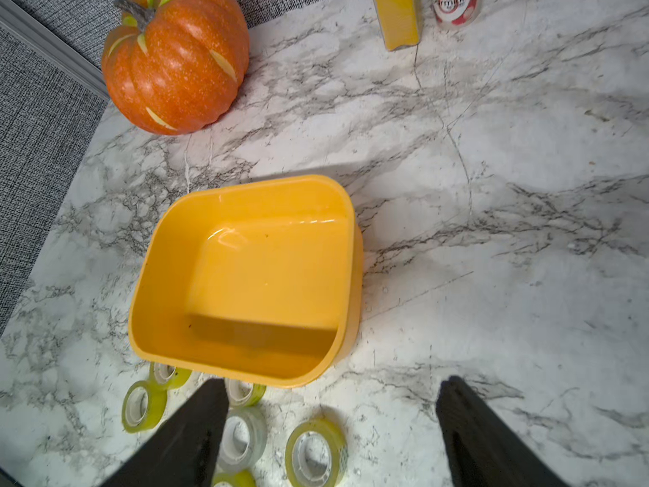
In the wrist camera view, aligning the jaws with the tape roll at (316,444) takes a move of 0.017 m left and 0.170 m down.
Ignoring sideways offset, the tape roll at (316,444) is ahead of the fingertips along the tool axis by 0.082 m.
